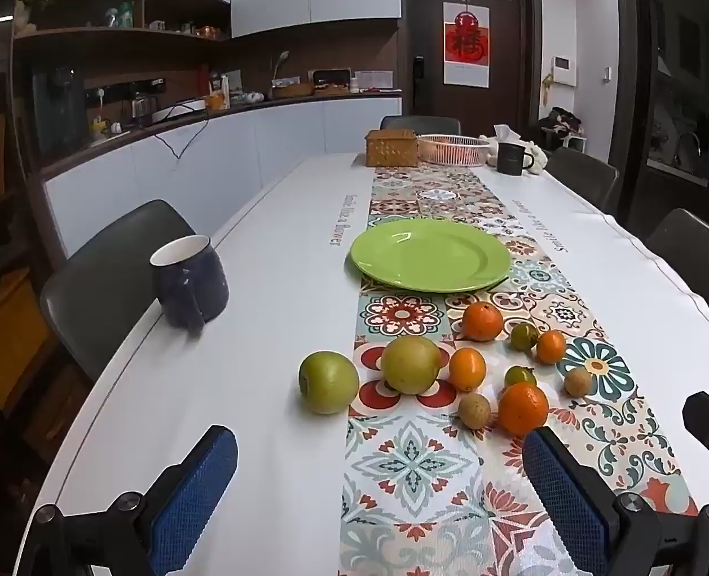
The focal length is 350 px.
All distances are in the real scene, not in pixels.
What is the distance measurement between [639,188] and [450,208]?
1831 millimetres

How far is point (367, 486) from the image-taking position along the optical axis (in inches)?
8.36

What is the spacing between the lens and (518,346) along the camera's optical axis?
31.0 cm

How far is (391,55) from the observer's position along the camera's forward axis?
6.358 feet

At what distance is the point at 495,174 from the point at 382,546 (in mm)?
1049

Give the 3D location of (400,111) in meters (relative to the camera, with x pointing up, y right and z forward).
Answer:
(1.078, 0.259, 1.906)

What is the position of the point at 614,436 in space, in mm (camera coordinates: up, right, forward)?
(-120, 221, 213)

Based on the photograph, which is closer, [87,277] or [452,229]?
[87,277]

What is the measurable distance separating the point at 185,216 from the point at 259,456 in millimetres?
1312

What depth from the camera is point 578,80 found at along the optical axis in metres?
1.755

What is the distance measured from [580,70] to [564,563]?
9.025 feet

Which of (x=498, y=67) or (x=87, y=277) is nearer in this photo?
(x=87, y=277)

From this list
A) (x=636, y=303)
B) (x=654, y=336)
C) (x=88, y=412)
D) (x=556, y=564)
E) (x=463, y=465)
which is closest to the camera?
(x=556, y=564)

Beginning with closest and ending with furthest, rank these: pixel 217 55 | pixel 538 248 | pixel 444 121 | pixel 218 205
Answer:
pixel 538 248 → pixel 444 121 → pixel 218 205 → pixel 217 55

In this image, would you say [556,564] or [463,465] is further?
[463,465]

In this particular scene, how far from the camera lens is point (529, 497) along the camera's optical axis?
187mm

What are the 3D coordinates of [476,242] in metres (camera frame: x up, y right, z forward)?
(0.071, 0.183, 0.499)

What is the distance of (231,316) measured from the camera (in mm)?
400

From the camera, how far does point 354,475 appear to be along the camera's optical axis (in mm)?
221

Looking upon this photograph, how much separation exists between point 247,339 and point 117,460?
0.189 meters

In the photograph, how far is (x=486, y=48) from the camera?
6.432 ft

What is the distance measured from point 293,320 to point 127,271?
31.4 cm

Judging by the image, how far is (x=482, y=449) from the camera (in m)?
0.228
